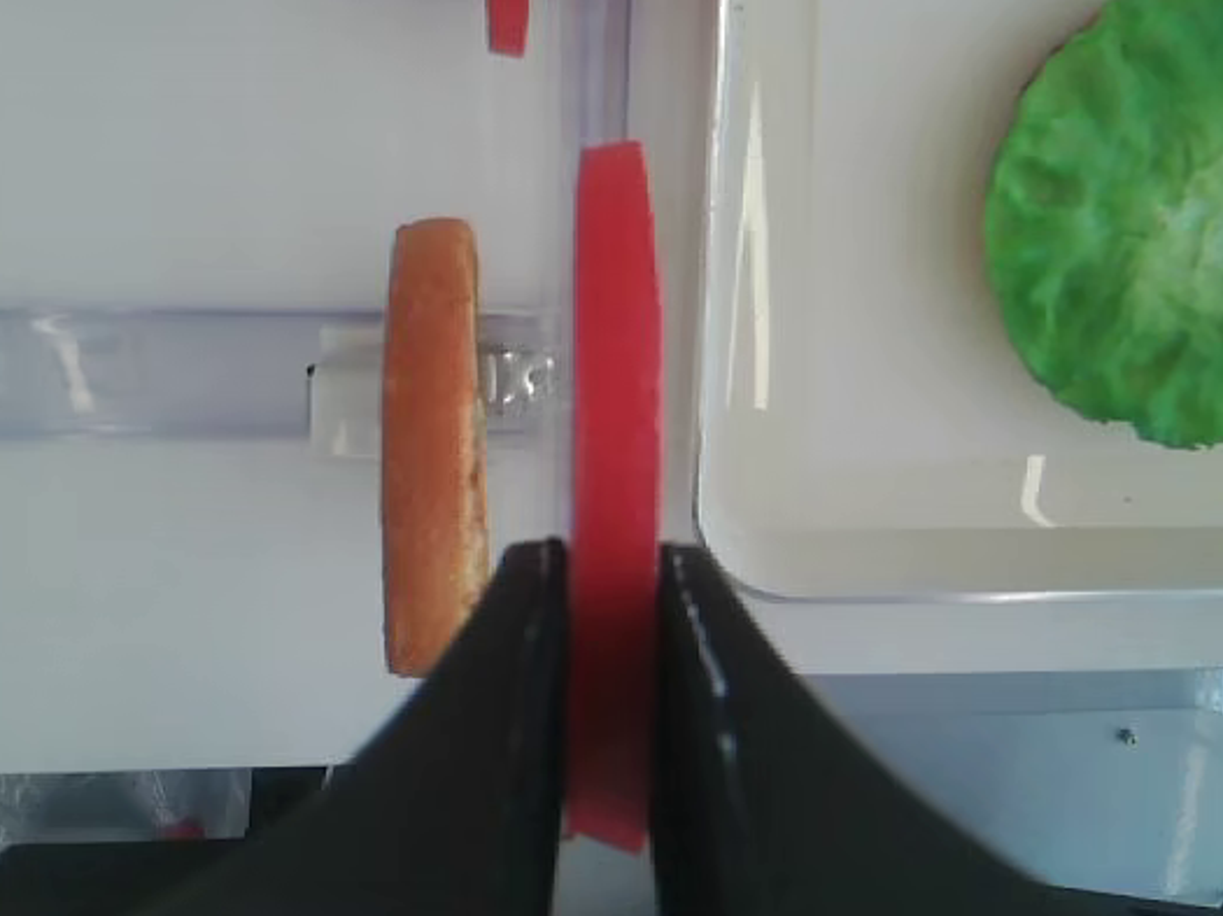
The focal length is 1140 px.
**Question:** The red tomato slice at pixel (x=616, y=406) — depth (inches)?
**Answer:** The camera is separated from the red tomato slice at pixel (x=616, y=406) by 4.0 inches.

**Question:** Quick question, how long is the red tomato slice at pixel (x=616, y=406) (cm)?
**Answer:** Tip to tip, the red tomato slice at pixel (x=616, y=406) measures about 6.5 centimeters.

